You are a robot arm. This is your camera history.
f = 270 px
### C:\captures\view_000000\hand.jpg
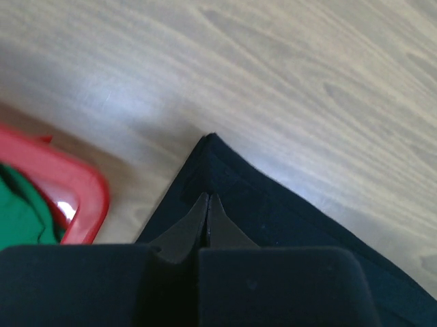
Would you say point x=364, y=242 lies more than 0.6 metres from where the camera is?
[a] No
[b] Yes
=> a
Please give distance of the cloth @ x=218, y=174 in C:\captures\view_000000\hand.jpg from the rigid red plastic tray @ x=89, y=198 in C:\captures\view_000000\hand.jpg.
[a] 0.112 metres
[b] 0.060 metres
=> a
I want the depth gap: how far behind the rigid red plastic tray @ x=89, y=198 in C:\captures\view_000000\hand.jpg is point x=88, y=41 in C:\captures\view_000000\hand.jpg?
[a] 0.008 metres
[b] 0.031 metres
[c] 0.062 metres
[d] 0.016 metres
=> c
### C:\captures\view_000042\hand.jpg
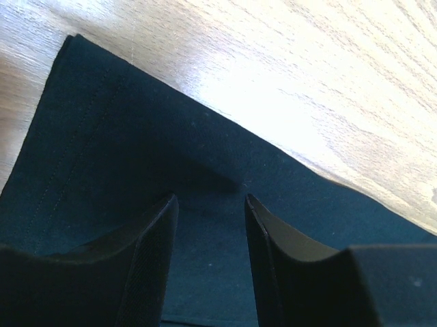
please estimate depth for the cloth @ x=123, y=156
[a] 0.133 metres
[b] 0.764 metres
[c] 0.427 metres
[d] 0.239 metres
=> a
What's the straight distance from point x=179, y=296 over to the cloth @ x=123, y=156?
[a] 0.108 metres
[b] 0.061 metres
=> a
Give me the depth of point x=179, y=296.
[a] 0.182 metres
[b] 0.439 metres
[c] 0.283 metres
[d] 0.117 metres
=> a
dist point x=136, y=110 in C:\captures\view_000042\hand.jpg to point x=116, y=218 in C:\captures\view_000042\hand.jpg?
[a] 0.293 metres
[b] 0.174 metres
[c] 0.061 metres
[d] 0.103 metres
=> c
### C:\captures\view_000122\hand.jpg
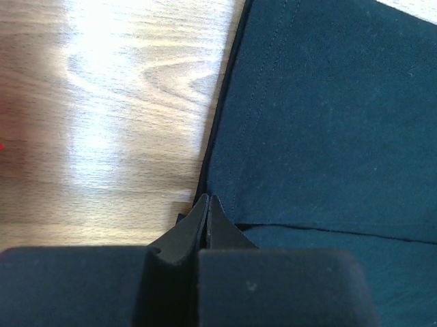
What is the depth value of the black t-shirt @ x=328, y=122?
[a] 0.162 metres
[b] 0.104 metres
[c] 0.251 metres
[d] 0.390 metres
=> a
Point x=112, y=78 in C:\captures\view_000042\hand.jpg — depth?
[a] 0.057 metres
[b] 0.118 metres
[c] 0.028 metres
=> b
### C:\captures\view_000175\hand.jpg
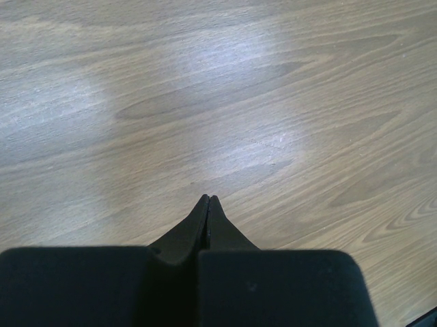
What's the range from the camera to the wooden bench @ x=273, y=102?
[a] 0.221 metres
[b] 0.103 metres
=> a
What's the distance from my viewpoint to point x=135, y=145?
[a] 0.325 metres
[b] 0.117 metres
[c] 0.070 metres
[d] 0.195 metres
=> d
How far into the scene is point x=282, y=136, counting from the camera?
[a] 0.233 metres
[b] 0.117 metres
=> a
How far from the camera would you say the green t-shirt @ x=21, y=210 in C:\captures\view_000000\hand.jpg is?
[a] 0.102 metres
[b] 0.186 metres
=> b
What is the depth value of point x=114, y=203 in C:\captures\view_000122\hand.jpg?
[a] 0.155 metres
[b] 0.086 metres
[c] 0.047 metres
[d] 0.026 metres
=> a
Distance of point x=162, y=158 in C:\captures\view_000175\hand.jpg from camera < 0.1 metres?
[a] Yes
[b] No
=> b
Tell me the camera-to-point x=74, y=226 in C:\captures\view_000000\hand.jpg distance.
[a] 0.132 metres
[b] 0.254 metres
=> a
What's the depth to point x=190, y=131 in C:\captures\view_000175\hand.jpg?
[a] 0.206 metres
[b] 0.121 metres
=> a
